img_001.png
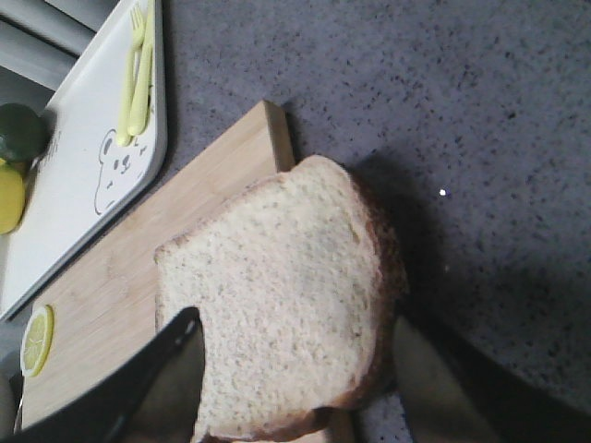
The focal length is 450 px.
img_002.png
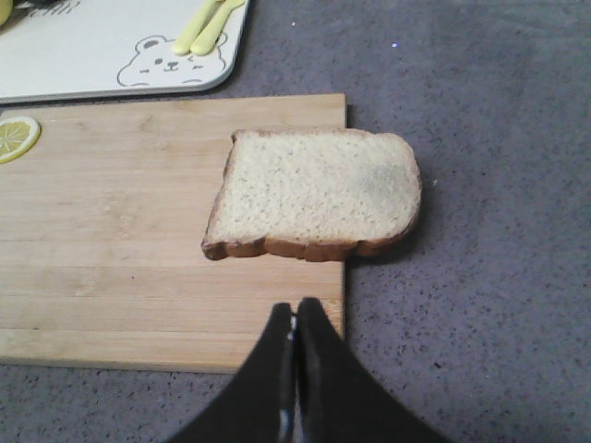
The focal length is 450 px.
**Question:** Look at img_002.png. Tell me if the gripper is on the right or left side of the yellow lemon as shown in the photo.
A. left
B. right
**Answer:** B

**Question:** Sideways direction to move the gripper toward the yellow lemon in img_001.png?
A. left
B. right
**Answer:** A

